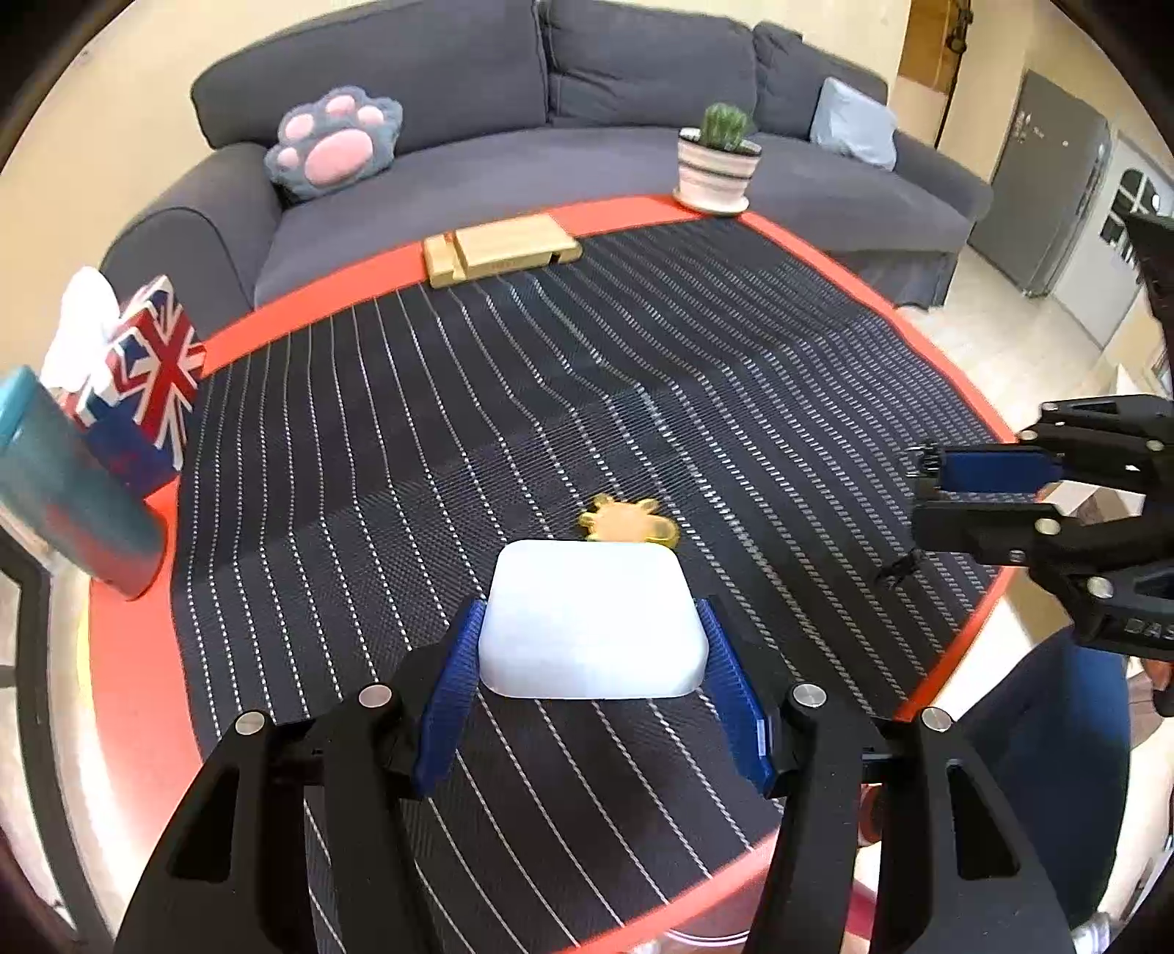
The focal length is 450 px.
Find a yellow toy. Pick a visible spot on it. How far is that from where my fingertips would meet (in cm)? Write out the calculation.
Where the fingertips would meet: at (591, 614), depth ≈ 13.1 cm
Yellow toy: at (617, 521), depth ≈ 20.0 cm
Ahead = object depth − fingertip depth = 20.0 − 13.1 = 6.9 cm
Right of the fingertips ≈ 1.2 cm
Down from the fingertips ≈ -2.4 cm
Straight-line distance = √(ahead² + right² + down²) = √(6.9² + 1.2² + (-2.4)²) = 7.4 cm
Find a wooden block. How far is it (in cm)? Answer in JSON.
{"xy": [470, 253], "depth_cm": 32.3}
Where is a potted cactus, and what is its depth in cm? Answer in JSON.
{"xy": [715, 160], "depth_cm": 36.2}
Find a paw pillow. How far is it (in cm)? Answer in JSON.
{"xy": [340, 157], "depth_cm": 55.0}
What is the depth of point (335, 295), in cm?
32.2
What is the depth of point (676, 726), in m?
0.163
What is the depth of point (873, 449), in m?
0.247
